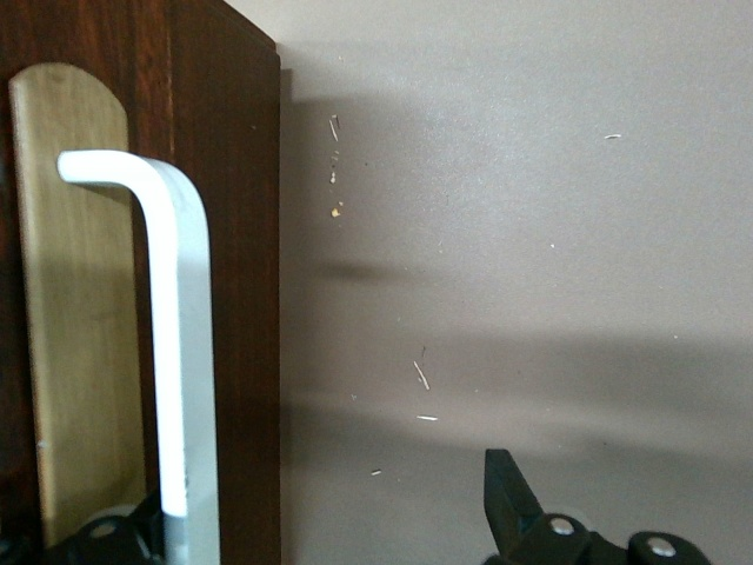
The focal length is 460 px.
TCP centering move for the white handle	Left 1.6 in, up 3.5 in.
the white handle depth	4.2 in.
